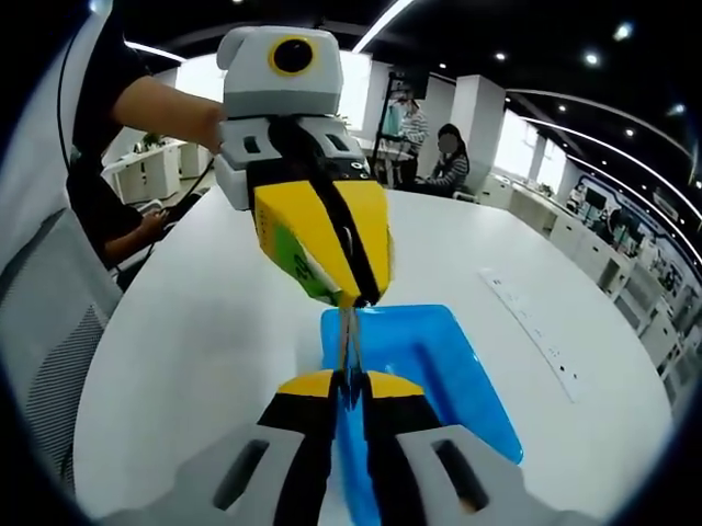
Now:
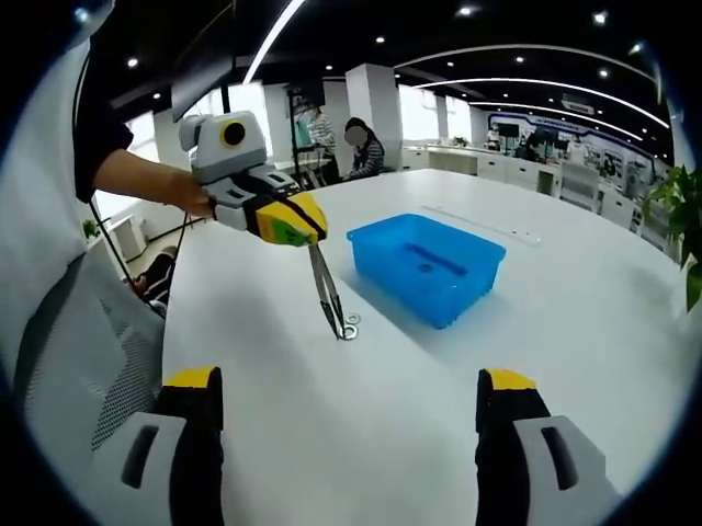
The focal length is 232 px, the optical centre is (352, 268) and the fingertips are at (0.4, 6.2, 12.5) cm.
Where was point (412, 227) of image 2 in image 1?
[436, 326]
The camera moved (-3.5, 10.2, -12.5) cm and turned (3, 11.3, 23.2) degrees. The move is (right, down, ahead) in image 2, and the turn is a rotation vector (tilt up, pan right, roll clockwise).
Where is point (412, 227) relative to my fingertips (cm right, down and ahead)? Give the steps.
In image 1: (436, 326)
Lens distortion: small
With the camera's turn undone = (436, 326) rotated by (-3, -11.3, -23.2) degrees = (406, 308)
Parallax in y = 308 - 227 = 81 px
Pixels from centre = 308 - 268 = 40 px
Depth = (focal length * move down - pixels from centre * move ahead) / parallax = (232 * 10.2 - 40 * (-12.5)) / 81 = (2366.4 - (-500)) / 81 = 2866.4 / 81 = 35.4 cm
Right of the camera: about 9.6 cm
Down from the camera: about -6.5 cm
From the fingertips = (right, down, depth) - fingertips = (9.6, -6.5, 35.4) - (0.4, 6.2, 12.5) = (9.2, -12.7, 22.9) cm
Between the fingers? no
